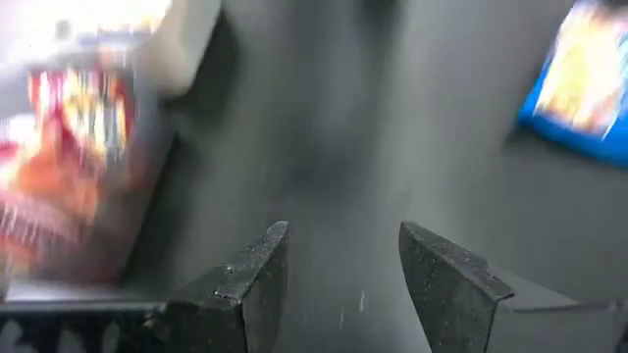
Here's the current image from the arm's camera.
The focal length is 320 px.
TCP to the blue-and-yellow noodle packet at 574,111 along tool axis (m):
0.152
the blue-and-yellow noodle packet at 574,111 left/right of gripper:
right
